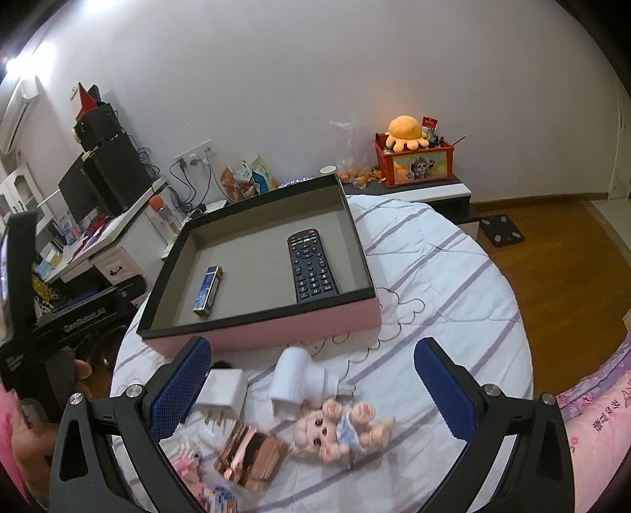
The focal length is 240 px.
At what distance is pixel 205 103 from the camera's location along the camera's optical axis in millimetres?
888

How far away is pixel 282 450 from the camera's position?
0.16 meters

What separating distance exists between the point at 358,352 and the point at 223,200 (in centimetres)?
127.9

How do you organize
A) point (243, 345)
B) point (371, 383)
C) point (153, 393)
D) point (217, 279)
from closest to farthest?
point (153, 393)
point (371, 383)
point (243, 345)
point (217, 279)

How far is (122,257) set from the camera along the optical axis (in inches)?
33.91

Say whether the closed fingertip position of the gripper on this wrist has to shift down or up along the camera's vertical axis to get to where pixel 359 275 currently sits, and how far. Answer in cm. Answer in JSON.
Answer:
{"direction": "up", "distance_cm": 3.1}

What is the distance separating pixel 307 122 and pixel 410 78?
21.63 inches

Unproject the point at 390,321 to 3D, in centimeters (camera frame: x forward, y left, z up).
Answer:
(23.0, -7.9, -5.0)

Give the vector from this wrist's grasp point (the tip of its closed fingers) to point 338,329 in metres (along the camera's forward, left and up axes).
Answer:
(0.100, -0.026, -0.020)

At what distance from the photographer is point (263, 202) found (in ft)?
1.26

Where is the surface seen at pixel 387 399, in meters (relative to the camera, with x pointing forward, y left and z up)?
(0.178, -0.065, -0.109)

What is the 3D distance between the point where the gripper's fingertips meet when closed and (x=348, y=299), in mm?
80

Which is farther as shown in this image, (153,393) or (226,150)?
(226,150)

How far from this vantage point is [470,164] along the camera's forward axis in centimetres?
106.0

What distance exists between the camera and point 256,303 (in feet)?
0.96

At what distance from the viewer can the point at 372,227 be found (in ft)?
1.08

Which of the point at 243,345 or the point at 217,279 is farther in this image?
the point at 217,279

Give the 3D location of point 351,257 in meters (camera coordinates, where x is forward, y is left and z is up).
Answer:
(0.302, -0.050, 0.016)

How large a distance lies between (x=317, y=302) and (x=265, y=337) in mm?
72

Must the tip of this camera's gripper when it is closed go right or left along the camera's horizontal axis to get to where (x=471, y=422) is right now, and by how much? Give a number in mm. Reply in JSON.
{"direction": "right", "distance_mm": 51}

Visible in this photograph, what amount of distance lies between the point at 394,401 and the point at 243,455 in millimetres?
130

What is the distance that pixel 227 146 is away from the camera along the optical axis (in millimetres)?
1066

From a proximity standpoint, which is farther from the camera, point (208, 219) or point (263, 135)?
point (263, 135)

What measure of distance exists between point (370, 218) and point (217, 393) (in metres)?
0.30

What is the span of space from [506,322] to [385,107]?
1095mm

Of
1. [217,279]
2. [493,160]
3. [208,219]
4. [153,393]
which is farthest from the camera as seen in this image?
[493,160]

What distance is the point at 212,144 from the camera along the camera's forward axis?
3.441ft
